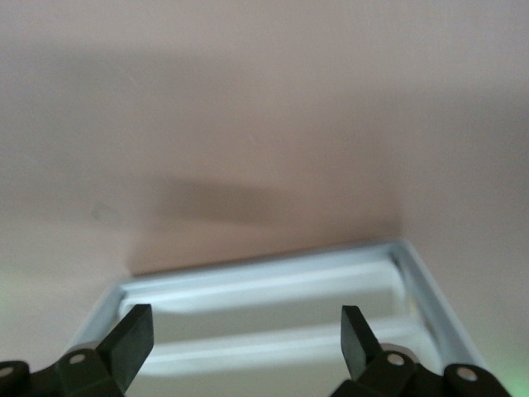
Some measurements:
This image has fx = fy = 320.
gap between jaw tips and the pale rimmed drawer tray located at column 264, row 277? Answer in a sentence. The gap from the gripper tips to the pale rimmed drawer tray located at column 264, row 277 is around 13 centimeters.
